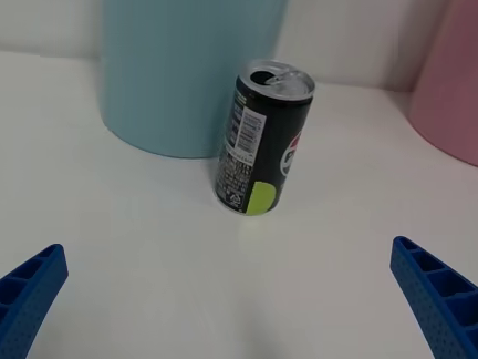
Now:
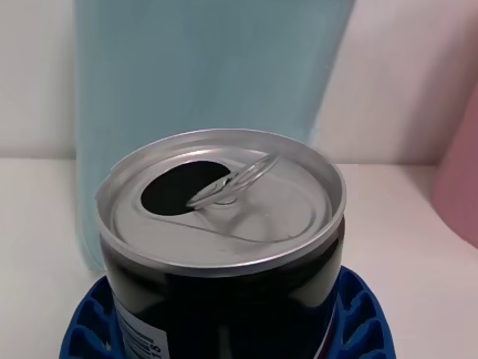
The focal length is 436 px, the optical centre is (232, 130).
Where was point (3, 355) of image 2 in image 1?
[39, 165]
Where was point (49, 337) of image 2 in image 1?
[73, 160]
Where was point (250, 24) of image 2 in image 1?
out of view
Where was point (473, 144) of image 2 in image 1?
[436, 57]
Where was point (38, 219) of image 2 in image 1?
[67, 95]
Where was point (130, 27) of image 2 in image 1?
out of view
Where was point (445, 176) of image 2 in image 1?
[415, 90]
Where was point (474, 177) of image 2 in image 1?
[436, 85]
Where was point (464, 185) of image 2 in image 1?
[428, 94]
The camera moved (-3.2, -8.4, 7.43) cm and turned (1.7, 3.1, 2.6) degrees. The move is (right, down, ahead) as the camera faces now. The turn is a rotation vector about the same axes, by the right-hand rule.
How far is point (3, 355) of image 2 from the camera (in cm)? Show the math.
Same point in image 1: (39, 165)
Lens distortion: small
Corrected for the turn = (39, 165) rotated by (-1.7, -3.1, -2.6) degrees = (12, 189)
Parallax in y = 189 - 355 = -166 px
Pixels from centre = 189 - 130 = 59 px
Depth = (focal length * move down - pixels from centre * move ahead) / parallax = (436 * (-8.4) - 59 * 7.43) / (-166) = (-3662.4 - 438.37) / (-166) = -4100.77 / (-166) = 24.7 cm
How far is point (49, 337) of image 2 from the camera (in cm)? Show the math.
Same point in image 1: (73, 160)
Lens distortion: small
Corrected for the turn = (73, 160) rotated by (-1.7, -3.1, -2.6) degrees = (47, 182)
Parallax in y = 182 - 337 = -155 px
Pixels from centre = 182 - 130 = 52 px
Depth = (focal length * move down - pixels from centre * move ahead) / parallax = (436 * (-8.4) - 52 * 7.43) / (-155) = (-3662.4 - 386.36) / (-155) = -4048.76 / (-155) = 26.1 cm
